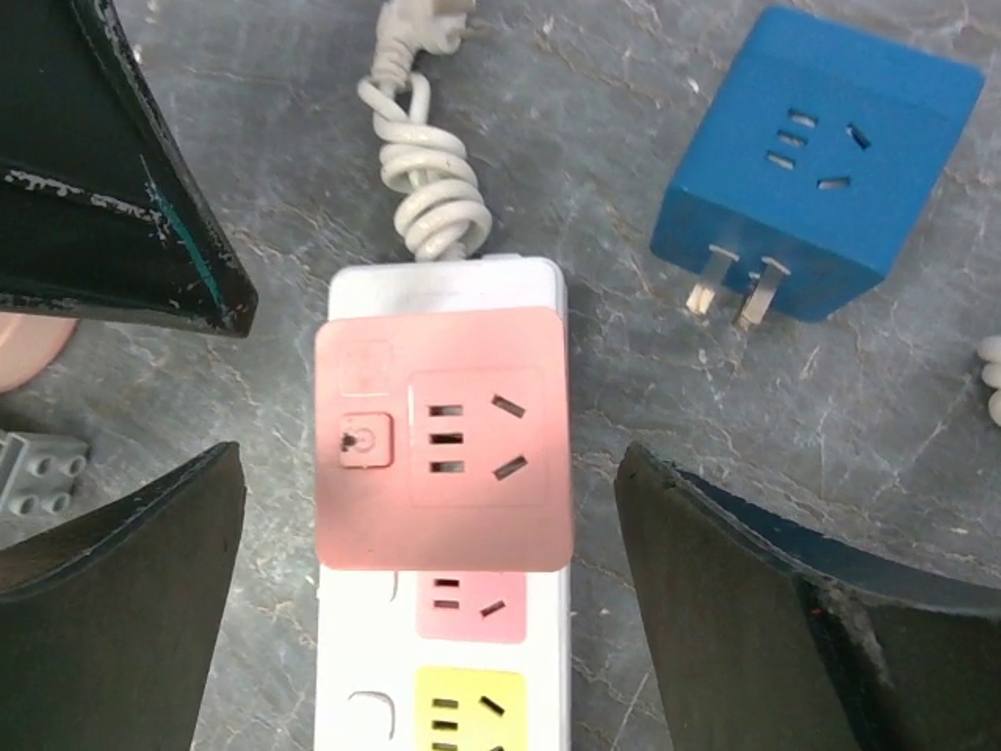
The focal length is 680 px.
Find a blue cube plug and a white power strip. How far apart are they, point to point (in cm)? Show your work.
Blue cube plug: at (838, 113), depth ≈ 17.4 cm
White power strip: at (387, 670), depth ≈ 20.7 cm
Gap in the image plane ≈ 19.8 cm
Depth gap = 20.7 - 17.4 = 3.3 cm
Distance = √(gap in the image plane² + depth gap²) = √(19.8² + 3.3²) = 20.1 cm
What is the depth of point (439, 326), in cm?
15.9
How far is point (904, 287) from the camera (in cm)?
21.9
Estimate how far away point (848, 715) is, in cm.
6.6
